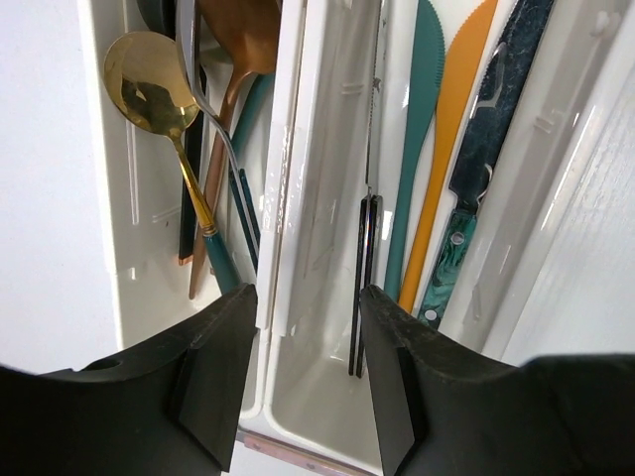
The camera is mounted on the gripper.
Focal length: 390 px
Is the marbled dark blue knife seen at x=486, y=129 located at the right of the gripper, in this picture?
Yes
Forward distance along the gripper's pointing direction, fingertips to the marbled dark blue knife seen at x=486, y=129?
0.061 m forward.
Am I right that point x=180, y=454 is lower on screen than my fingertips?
Yes.
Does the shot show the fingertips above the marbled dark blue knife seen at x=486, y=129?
No.
